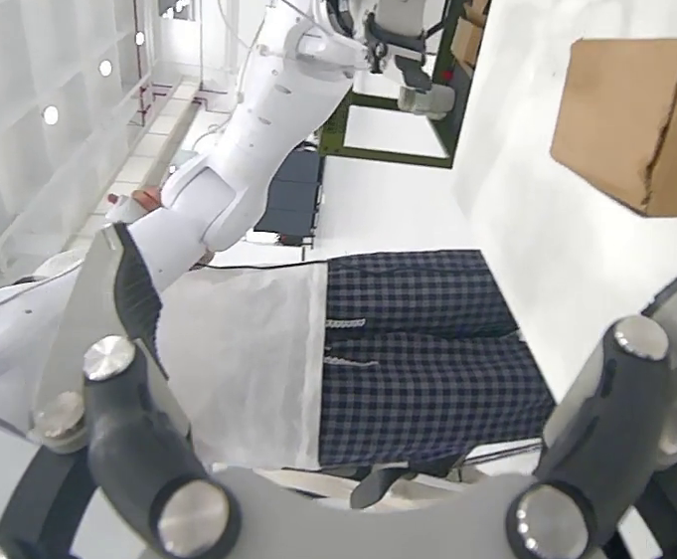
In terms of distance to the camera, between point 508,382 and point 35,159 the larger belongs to point 35,159.
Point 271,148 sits 0.53 metres from the camera.
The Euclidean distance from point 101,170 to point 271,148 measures 6.52 metres.
